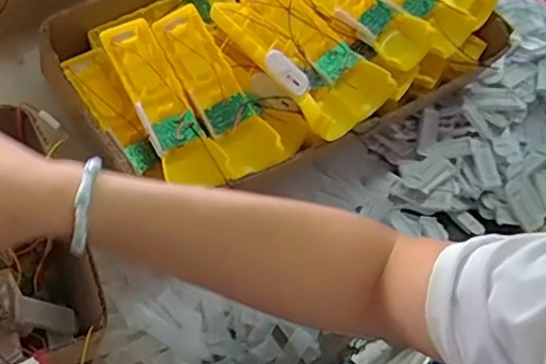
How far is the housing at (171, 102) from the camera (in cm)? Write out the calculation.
Opposite edges: (114, 26), (207, 185)
Actual size: about 15.1 cm
Size in the image = sqrt((207 - 114)^2 + (185 - 26)^2) = 184 px
Focal length: about 610 px
Depth = focal length * actual size / size in the image = 610 * 15.1 / 184 = 50.1 cm
